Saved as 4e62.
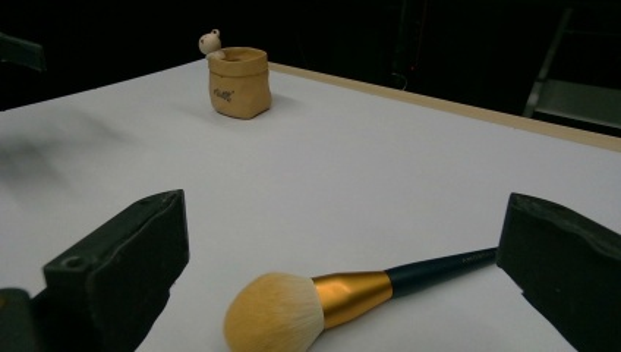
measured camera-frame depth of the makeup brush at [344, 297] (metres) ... 0.181
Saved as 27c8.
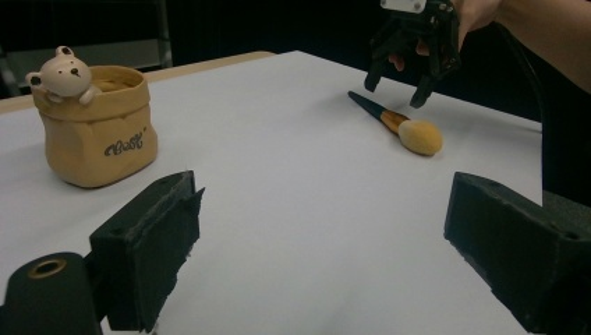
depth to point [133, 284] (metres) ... 0.062
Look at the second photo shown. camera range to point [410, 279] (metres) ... 0.211
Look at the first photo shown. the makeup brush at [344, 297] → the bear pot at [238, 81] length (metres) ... 0.308
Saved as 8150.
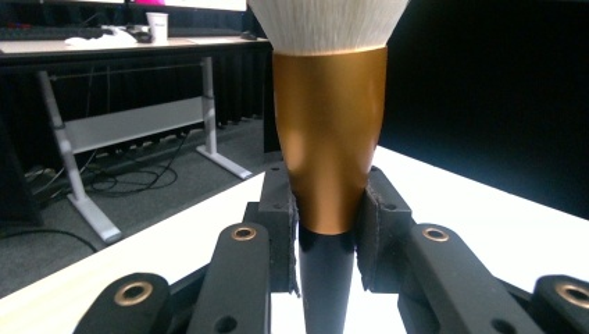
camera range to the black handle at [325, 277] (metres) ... 0.096
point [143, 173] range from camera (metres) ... 1.729
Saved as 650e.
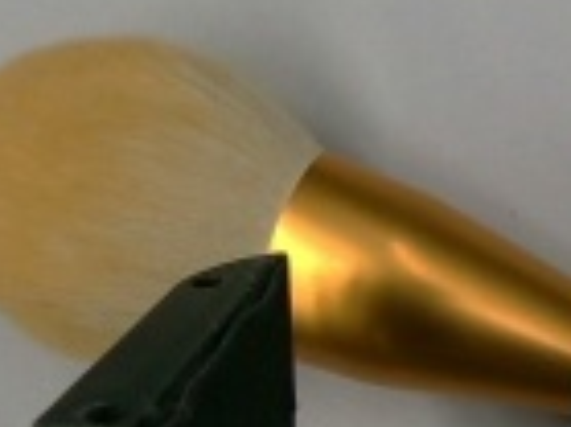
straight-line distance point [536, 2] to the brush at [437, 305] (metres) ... 0.053
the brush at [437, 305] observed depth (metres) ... 0.120
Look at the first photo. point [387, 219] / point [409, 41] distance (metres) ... 1.744
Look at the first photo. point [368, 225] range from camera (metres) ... 0.254
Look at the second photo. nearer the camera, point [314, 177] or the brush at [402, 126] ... point [314, 177]
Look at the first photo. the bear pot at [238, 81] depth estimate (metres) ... 0.399
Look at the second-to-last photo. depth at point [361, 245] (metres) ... 0.089
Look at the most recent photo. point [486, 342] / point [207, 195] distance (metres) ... 0.042
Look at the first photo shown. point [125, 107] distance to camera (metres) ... 0.476
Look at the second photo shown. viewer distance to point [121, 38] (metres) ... 1.605
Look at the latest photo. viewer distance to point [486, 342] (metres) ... 0.119
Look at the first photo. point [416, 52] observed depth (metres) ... 1.752
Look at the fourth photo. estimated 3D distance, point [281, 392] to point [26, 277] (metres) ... 0.055
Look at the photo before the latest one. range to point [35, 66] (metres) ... 0.756
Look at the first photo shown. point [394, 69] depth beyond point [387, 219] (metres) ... 1.519
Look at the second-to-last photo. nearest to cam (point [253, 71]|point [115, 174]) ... point [115, 174]
